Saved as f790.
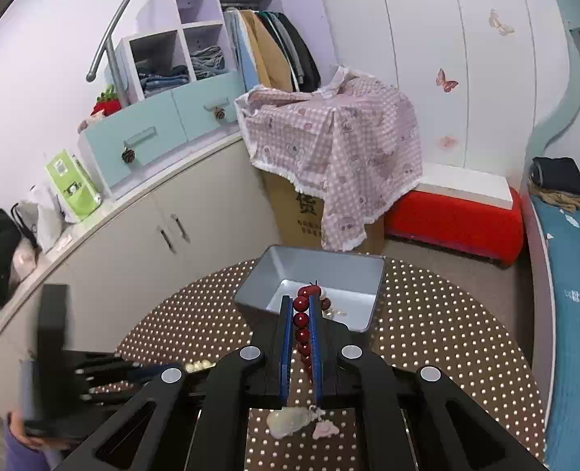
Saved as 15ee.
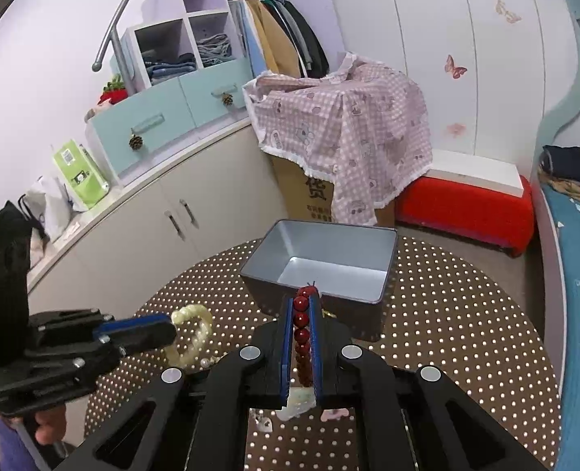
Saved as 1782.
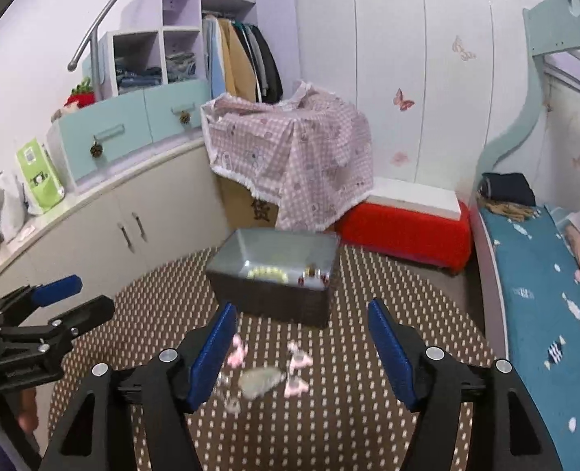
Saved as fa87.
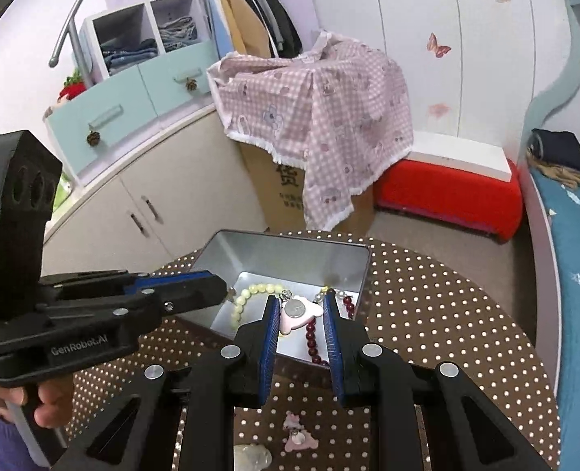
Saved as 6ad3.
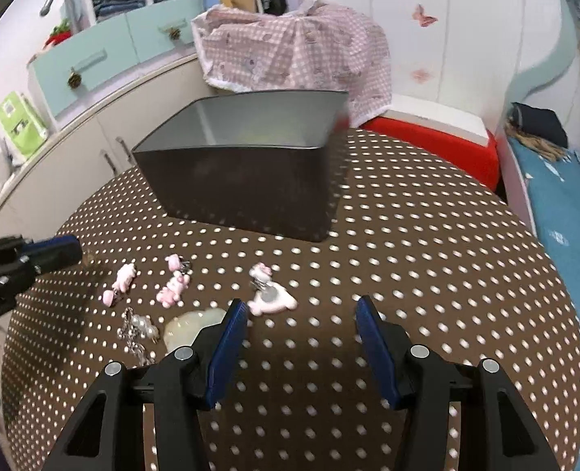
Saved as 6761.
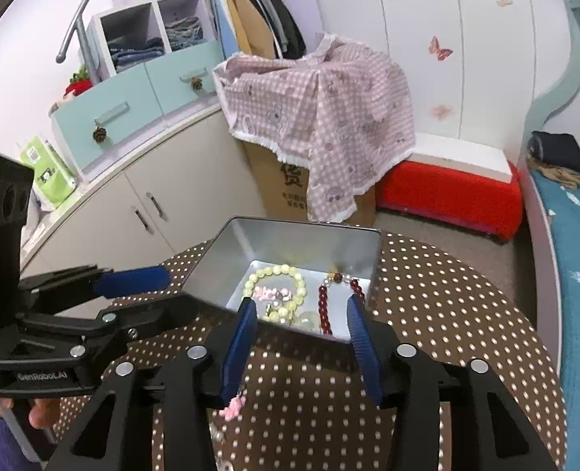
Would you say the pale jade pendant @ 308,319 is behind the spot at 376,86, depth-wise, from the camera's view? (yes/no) no
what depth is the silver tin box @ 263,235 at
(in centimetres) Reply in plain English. That's 24.1 cm.
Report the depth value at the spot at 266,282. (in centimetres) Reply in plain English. 25.5 cm.
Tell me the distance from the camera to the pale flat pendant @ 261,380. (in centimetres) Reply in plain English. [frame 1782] It's about 21.3 cm away.
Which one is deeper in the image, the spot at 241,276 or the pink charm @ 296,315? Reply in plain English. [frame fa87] It would be the spot at 241,276.
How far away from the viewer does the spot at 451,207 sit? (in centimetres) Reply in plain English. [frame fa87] That's 102.2 cm.
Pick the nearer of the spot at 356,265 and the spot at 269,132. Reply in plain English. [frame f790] The spot at 356,265 is in front.
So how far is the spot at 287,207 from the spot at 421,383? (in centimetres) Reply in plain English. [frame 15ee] Roughly 122.7 cm.
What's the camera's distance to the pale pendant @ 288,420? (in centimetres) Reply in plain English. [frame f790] It's roughly 18.6 cm from the lens.
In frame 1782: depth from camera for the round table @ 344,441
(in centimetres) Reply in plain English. That's 16.0 cm.
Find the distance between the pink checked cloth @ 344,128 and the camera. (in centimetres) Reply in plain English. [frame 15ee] Roughly 73.0 cm.
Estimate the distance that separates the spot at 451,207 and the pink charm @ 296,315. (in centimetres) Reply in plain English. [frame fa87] Around 119.6 cm, point to point.
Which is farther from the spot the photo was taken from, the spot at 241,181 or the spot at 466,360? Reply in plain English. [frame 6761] I think the spot at 241,181.
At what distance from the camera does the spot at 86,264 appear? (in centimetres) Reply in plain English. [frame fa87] 59.8 cm or so.
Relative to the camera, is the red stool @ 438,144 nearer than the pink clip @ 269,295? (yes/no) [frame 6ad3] no
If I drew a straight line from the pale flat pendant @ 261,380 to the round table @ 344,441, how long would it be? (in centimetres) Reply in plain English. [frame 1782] About 10.0 cm.
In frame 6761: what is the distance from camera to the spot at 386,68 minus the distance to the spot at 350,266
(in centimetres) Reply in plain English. The spot at 386,68 is 63.8 cm farther back.
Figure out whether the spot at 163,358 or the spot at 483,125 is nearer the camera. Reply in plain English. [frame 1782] The spot at 163,358 sits closer.
